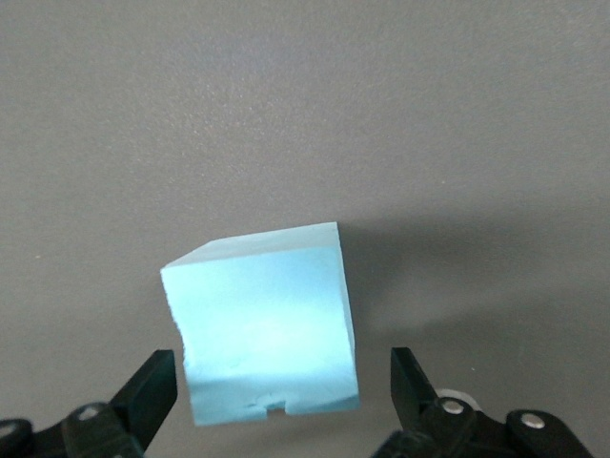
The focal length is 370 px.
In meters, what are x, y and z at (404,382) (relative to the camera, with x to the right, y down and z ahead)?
(0.034, 0.052, 0.129)

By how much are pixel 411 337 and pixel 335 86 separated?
0.124 m

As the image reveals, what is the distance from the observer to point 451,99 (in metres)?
0.164

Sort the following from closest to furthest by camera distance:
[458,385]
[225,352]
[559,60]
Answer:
[225,352], [559,60], [458,385]

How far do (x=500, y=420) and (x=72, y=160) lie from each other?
0.247 meters

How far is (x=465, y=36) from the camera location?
16.0cm

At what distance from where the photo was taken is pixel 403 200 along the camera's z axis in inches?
6.73

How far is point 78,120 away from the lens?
6.93 inches

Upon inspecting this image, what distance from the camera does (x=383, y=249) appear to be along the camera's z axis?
0.573 ft

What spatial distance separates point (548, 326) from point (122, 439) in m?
0.181

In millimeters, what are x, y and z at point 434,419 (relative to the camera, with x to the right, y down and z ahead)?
(35, 51, 101)

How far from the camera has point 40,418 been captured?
0.200 m

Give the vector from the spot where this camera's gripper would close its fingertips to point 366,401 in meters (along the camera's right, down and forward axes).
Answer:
(0.040, 0.022, 0.021)

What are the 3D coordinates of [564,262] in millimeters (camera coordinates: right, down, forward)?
(119, 14, 170)

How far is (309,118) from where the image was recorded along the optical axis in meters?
0.169

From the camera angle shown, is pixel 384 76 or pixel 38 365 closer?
pixel 384 76

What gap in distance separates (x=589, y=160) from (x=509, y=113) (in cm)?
4.2

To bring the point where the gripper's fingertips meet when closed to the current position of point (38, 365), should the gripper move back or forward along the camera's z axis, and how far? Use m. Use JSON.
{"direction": "forward", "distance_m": 0.031}

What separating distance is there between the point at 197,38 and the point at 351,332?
145mm

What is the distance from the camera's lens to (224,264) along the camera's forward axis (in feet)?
0.384

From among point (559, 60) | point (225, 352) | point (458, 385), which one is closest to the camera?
point (225, 352)

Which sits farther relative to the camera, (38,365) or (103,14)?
(38,365)

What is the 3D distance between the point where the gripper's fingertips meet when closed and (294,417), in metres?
0.041

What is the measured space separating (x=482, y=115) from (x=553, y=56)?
1.48 inches

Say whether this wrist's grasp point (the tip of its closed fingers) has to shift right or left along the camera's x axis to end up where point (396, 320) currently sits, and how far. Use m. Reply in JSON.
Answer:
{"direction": "right", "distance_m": 0.053}

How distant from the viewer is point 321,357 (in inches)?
4.67

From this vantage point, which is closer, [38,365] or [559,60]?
[559,60]
